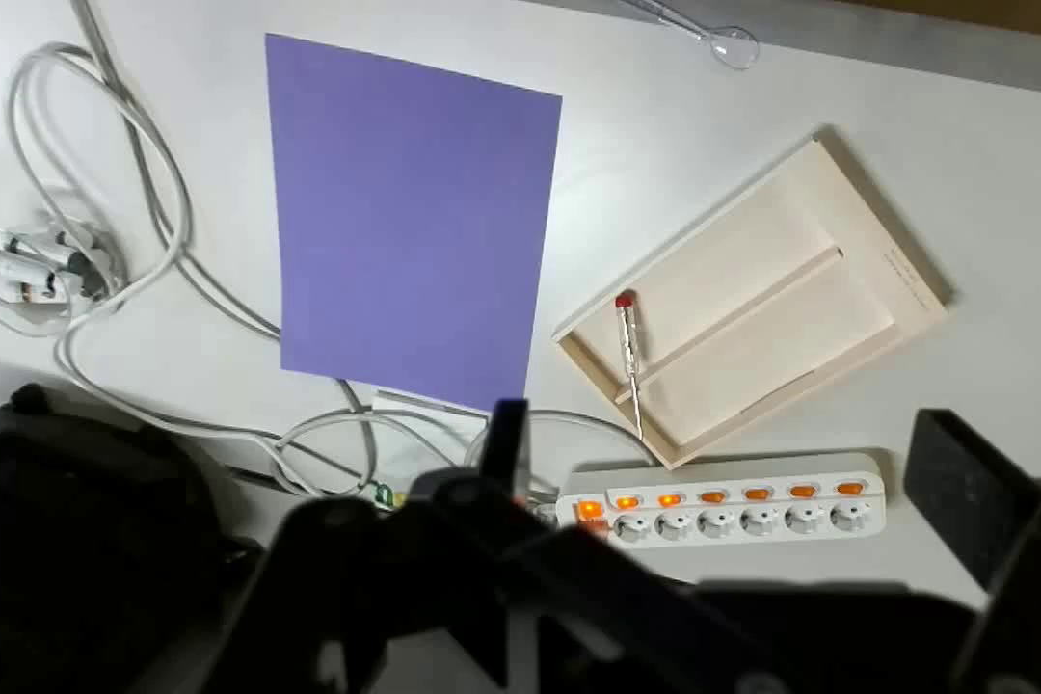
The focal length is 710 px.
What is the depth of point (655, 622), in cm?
8.1
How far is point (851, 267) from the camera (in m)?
0.590
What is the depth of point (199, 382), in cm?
79.5
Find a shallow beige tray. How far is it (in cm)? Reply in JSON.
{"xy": [866, 242], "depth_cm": 55.7}
